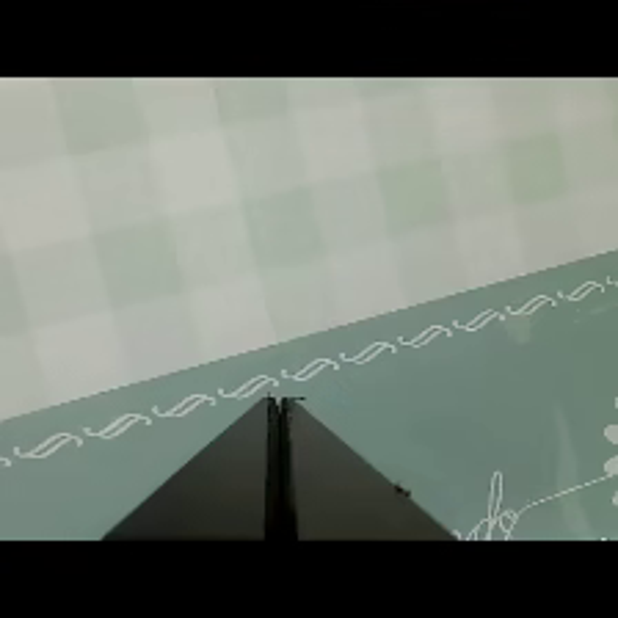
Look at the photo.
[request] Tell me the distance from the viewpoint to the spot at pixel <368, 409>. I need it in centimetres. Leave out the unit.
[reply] 36.6
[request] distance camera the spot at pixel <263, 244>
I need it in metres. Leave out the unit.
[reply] 0.351
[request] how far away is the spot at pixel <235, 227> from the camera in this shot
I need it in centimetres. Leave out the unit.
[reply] 34.8
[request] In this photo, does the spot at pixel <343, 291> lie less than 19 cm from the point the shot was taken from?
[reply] Nope
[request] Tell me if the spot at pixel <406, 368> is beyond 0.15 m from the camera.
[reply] Yep
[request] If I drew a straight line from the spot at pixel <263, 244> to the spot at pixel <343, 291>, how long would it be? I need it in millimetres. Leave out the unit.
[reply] 51
